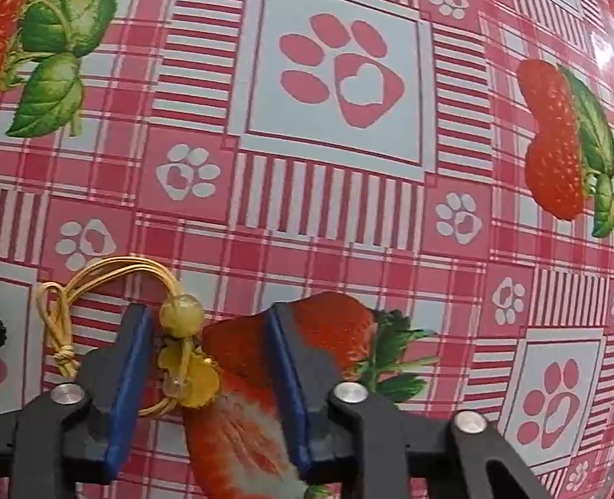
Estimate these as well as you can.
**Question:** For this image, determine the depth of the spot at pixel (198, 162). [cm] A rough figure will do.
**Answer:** approximately 13 cm

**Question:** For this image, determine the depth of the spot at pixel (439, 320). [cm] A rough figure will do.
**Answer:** approximately 14 cm

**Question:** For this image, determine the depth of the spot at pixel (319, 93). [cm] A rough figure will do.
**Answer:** approximately 14 cm

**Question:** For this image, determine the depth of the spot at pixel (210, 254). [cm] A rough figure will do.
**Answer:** approximately 13 cm

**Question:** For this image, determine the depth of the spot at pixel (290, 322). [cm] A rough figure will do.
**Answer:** approximately 11 cm

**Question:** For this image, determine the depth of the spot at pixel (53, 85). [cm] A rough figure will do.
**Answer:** approximately 11 cm

